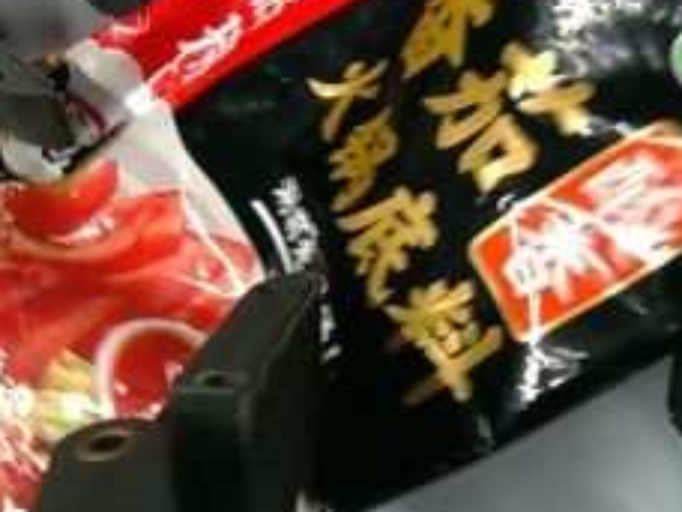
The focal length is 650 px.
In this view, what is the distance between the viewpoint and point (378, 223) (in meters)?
0.11

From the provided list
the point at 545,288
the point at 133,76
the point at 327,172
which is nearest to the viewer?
the point at 545,288

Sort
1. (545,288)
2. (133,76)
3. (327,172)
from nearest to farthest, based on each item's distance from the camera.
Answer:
(545,288), (327,172), (133,76)

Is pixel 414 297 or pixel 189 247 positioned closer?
pixel 414 297

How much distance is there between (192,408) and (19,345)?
0.08m

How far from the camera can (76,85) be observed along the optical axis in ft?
0.55

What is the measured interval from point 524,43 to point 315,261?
0.05 metres

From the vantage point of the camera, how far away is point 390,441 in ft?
0.33

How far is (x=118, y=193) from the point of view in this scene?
0.15m

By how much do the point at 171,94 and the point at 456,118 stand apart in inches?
2.96

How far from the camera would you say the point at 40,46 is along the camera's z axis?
258mm

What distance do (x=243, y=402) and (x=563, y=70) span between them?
67mm

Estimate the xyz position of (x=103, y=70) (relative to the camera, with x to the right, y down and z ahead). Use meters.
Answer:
(-0.056, -0.044, 0.165)

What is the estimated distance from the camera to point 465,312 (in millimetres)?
94

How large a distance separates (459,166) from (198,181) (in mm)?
61

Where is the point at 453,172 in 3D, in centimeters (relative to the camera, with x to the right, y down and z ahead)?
(1.8, -1.3, 10.1)

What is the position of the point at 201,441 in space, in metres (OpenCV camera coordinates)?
(-0.013, 0.018, 0.066)

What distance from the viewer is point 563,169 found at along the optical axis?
0.09m

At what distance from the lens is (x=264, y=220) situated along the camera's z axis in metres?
0.13

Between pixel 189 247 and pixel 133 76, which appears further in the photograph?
pixel 133 76

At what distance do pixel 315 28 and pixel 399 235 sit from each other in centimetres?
5.7

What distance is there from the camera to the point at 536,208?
0.298 ft

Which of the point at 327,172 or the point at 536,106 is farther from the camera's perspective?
the point at 327,172
